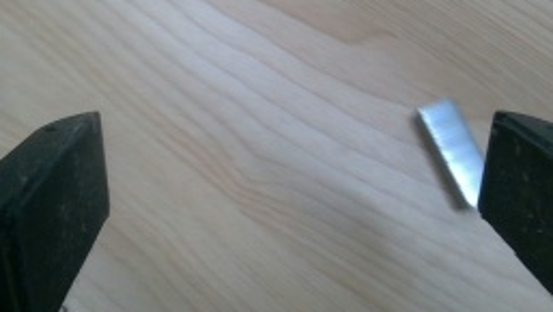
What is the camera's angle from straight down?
11 deg
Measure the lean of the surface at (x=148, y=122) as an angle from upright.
90 deg
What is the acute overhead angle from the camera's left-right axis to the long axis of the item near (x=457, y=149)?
69 deg
